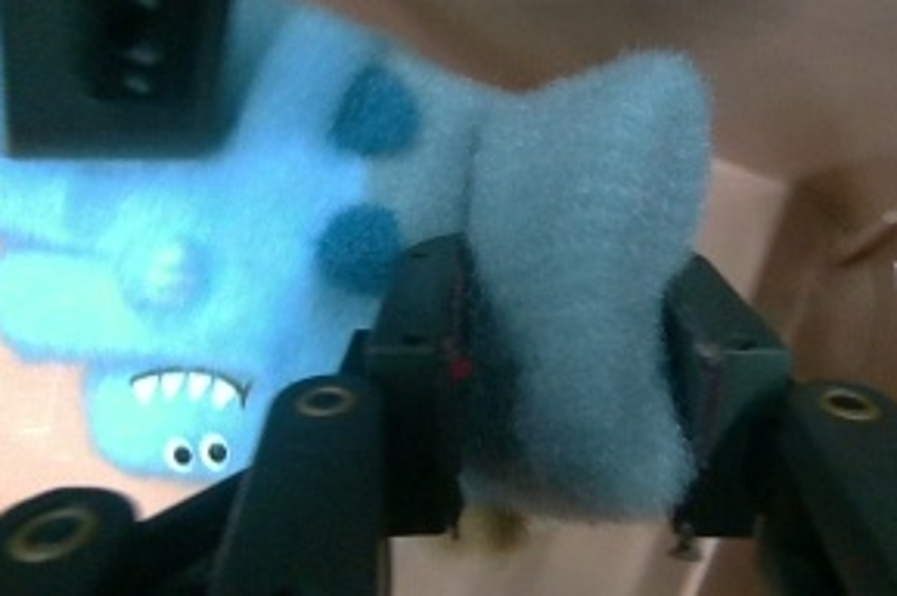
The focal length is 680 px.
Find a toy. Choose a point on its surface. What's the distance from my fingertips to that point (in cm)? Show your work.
Where the fingertips would meet: pixel (541, 318), depth ~ 11.4 cm
Toy: pixel (190, 277), depth ~ 9.0 cm
Ahead = object depth - fingertip depth = 9.0 - 11.4 = -2.4 cm
Right of the fingertips ~ -4.9 cm
Down from the fingertips ~ -0.7 cm
Straight-line distance = sqrt(ahead**2 + right**2 + down**2) = sqrt((-2.4)**2 + (-4.9)**2 + (-0.7)**2) = 5.5 cm
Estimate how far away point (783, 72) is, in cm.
11.4
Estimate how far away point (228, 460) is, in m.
0.101
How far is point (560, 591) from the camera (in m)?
0.146
